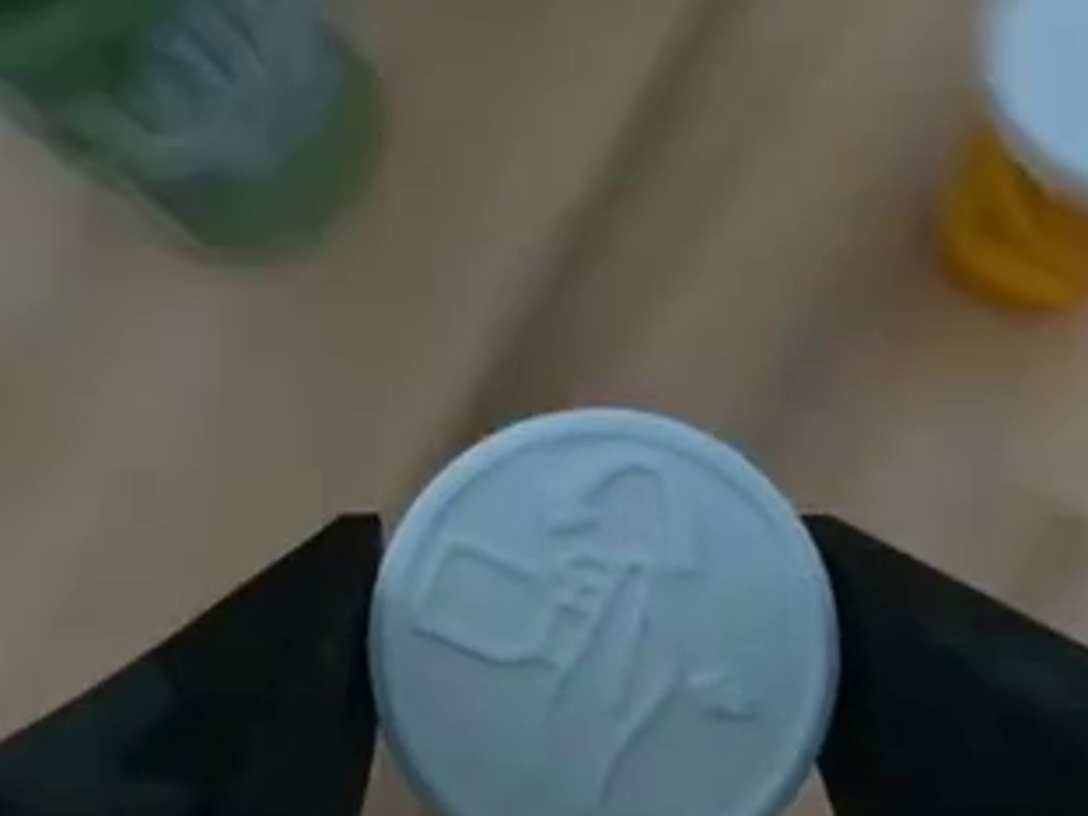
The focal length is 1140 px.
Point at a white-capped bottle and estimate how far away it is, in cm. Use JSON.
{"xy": [603, 649], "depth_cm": 8.9}
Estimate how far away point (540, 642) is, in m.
0.09
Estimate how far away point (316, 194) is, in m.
0.18
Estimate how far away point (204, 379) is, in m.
0.19
